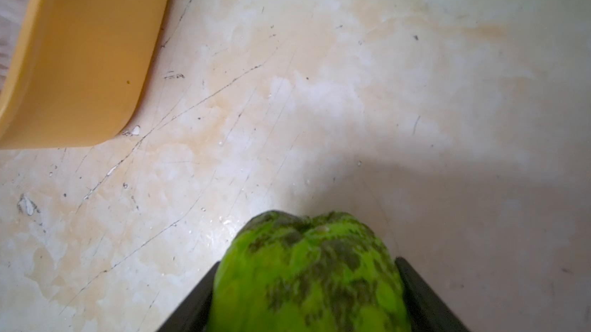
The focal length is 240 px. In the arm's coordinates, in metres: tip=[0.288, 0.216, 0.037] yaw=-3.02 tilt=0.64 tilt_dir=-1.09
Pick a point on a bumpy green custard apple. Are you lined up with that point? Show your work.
Bumpy green custard apple: at (308, 288)
Where the gripper would land if lowered vertically: (306, 278)
Gap right in the picture ≈ 0.009 m
Gap up in the picture ≈ 0.011 m (measured parallel to the ground, though from here the point appears below the landing spot)
Picture right, in the arm's axes = (cos(yaw), sin(yaw)) = (cos(-3.02), sin(-3.02)) = (-0.993, -0.121)
Picture up, in the arm's axes = (-sin(yaw), cos(yaw)) = (0.121, -0.993)
Move = gap right · picture right + gap up · picture up = 0.009 · (-0.993, -0.121) + 0.011 · (0.121, -0.993) = (-0.008, -0.012) m
New position = tip + move = (0.288, 0.216) + (-0.008, -0.012) = (0.280, 0.204) m
Distance to move = √((-0.008)² + (-0.012)²) = 0.014 m
Lined up (within 0.02 m)? 0.014 < 0.02, so yes
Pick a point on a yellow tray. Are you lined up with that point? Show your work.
Yellow tray: at (66, 98)
Where the gripper would land if lowered vertically: (306, 278)
Gap right in the picture ≈ -0.113 m
Gap up in the picture ≈ 0.071 m
Picture right, in the arm's axes = (cos(yaw), sin(yaw)) = (cos(-3.02), sin(-3.02)) = (-0.993, -0.121)
Picture up, in the arm's axes = (-sin(yaw), cos(yaw)) = (0.121, -0.993)
Move = gap right · picture right + gap up · picture up = -0.113 · (-0.993, -0.121) + 0.071 · (0.121, -0.993) = (0.121, -0.057) m
New position = tip + move = (0.288, 0.216) + (0.121, -0.057) = (0.409, 0.159) m
Distance to move = √(0.121² + (-0.057)²) = 0.134 m
Lined up (within 0.02 m)? 0.134 ≥ 0.02, so no
